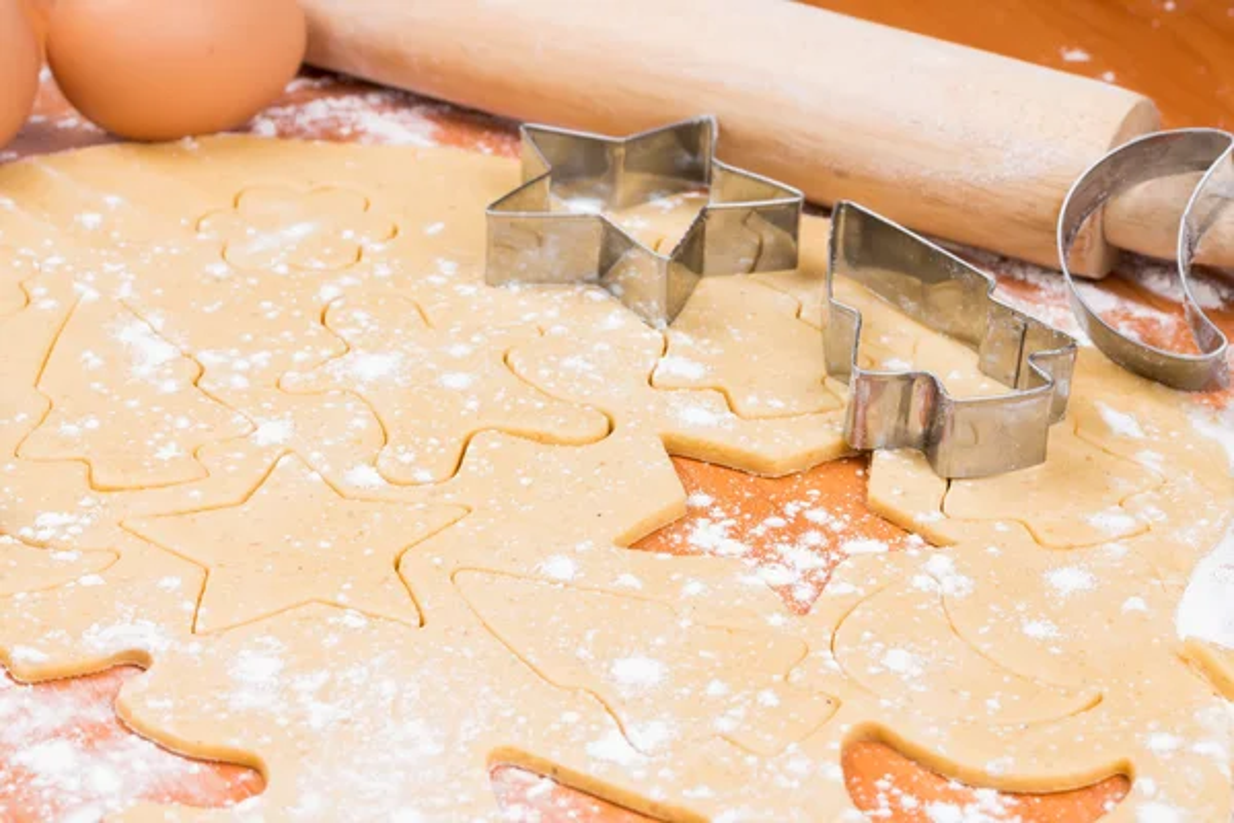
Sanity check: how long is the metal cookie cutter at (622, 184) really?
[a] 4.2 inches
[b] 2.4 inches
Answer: [b] 2.4 inches
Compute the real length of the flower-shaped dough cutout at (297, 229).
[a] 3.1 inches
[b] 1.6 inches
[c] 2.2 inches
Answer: [b] 1.6 inches
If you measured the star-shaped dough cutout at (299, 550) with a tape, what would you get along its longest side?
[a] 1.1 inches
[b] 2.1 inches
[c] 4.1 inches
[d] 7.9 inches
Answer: [b] 2.1 inches
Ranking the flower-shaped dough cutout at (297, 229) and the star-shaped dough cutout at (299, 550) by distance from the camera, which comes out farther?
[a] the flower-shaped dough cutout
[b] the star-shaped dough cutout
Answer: [a] the flower-shaped dough cutout
